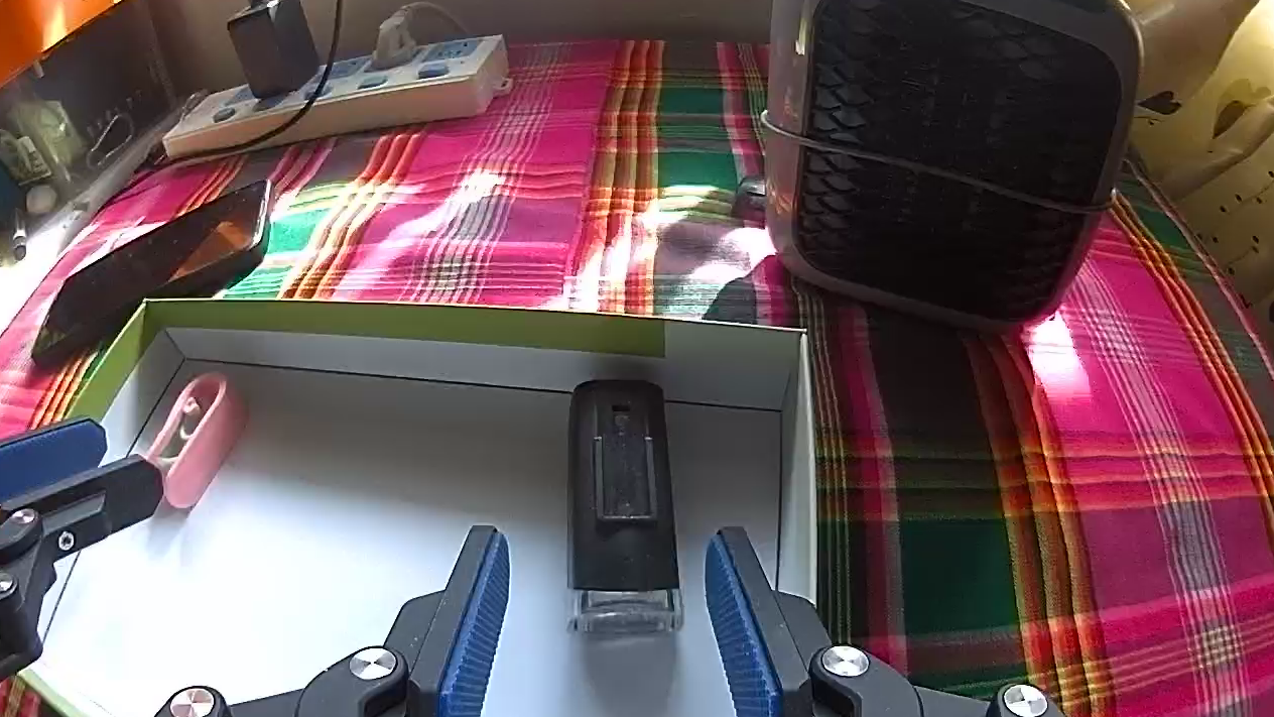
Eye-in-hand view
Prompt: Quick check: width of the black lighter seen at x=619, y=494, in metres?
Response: 0.025 m

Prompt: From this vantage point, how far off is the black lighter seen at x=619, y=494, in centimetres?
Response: 14.7 cm

